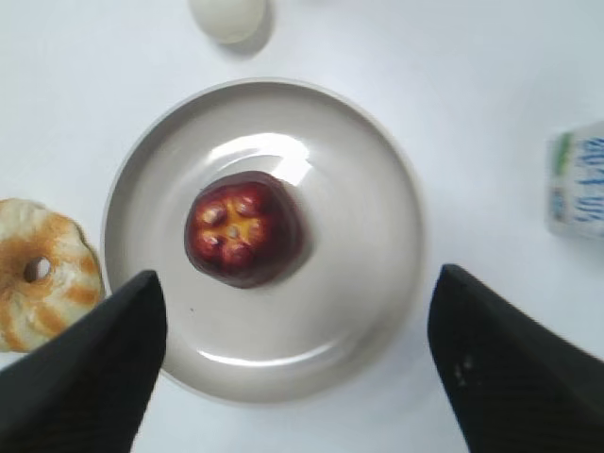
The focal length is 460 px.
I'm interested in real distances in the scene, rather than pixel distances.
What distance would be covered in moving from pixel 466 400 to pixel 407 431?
9.07 inches

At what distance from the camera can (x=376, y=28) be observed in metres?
0.305

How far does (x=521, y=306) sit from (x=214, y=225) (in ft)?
0.657

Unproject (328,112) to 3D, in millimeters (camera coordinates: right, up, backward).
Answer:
(16, 64, -308)

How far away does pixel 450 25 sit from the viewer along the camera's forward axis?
300 mm

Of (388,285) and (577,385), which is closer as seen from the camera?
(577,385)

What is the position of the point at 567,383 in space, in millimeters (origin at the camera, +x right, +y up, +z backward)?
(40, -26, -70)

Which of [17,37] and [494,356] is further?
[17,37]

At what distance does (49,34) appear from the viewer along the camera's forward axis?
34.3 cm

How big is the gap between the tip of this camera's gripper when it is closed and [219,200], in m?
0.168

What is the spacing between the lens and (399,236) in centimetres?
30.3

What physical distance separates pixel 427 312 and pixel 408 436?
0.082 m

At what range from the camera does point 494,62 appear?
30.1 cm

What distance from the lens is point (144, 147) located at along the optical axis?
1.024ft

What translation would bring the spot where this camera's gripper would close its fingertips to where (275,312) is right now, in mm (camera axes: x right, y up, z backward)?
(-18, -43, -184)

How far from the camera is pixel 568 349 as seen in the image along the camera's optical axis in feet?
0.266

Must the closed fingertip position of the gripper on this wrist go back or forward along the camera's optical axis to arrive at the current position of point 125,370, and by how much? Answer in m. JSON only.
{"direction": "back", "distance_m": 0.025}

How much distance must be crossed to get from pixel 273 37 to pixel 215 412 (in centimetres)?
26.0

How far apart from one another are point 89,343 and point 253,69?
0.265 metres

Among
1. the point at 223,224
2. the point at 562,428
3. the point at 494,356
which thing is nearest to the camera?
the point at 562,428

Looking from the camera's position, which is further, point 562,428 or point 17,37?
point 17,37

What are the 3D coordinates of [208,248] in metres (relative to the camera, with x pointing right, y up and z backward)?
(-0.057, -0.023, -0.276)

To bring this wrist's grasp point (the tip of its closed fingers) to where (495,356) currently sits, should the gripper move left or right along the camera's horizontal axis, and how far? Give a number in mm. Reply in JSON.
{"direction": "right", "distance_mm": 37}

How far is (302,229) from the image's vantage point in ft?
1.003

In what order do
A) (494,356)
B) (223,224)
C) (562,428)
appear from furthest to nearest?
(223,224) → (494,356) → (562,428)

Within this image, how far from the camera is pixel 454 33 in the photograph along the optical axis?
0.300 meters

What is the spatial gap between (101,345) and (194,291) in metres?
0.236
